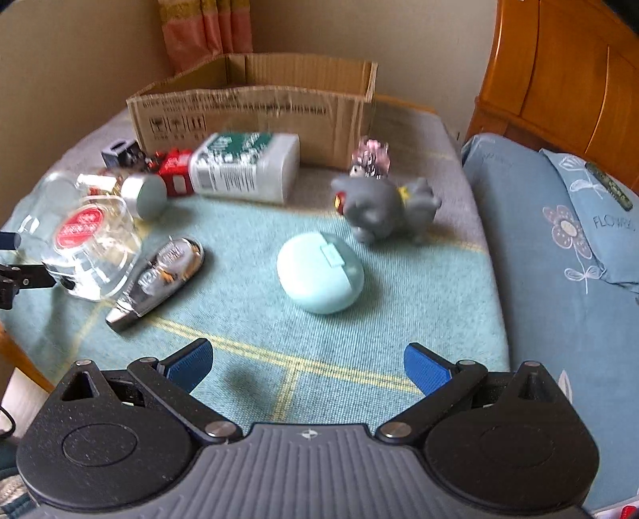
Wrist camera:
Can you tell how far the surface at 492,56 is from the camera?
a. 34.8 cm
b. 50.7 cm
b.
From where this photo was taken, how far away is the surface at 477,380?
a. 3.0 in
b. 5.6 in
a.
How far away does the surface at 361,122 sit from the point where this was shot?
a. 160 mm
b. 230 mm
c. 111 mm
b.
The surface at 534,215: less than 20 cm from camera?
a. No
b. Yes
a.
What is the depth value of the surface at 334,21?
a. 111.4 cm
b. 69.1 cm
b.
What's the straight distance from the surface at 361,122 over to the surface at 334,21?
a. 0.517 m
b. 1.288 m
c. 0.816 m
c.
